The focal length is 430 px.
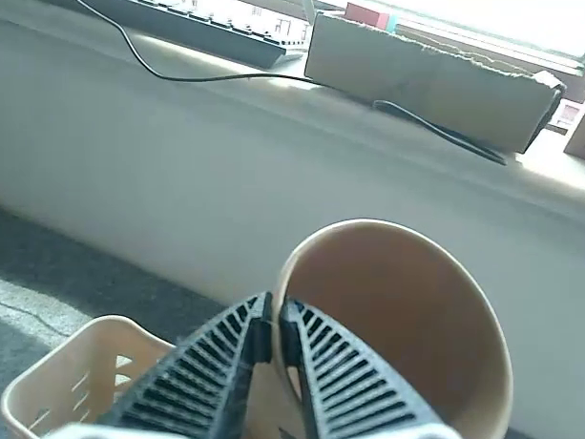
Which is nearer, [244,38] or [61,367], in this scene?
[61,367]

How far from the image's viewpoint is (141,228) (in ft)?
1.710

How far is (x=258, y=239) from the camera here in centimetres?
46.7

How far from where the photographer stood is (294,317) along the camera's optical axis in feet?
0.384

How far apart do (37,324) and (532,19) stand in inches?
30.90

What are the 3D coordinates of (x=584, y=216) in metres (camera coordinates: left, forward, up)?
(-0.228, 0.331, 0.003)

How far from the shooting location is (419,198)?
0.389m

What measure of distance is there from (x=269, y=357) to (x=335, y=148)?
30.2 centimetres

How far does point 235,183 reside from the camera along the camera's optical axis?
1.487ft

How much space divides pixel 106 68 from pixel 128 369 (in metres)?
0.334

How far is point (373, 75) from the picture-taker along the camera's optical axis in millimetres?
354

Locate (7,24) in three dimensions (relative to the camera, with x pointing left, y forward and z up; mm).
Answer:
(317, 486, 217)

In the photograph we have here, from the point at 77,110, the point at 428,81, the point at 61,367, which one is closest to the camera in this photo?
the point at 61,367

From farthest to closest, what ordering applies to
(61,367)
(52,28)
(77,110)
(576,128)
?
(77,110) → (52,28) → (576,128) → (61,367)

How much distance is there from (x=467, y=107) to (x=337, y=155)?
0.120 meters

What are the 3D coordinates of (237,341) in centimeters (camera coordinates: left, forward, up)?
(1.4, 10.8, -3.0)

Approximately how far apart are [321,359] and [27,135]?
0.561 metres

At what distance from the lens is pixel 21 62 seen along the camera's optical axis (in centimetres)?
49.8

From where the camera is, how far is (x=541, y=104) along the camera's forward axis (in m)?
0.306

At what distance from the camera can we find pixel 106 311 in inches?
18.21

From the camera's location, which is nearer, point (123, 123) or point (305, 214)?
point (305, 214)

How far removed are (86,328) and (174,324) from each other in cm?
24.0

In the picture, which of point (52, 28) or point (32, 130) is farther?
point (32, 130)
